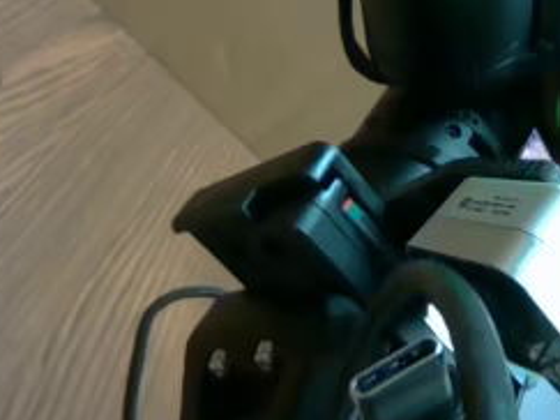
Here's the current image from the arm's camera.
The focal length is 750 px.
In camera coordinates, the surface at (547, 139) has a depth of 25.9 cm.
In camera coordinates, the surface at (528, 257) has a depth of 14.3 cm.
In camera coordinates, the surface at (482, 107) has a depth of 24.4 cm.
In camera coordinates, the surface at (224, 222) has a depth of 21.0 cm.
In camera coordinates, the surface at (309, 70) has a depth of 93.8 cm.
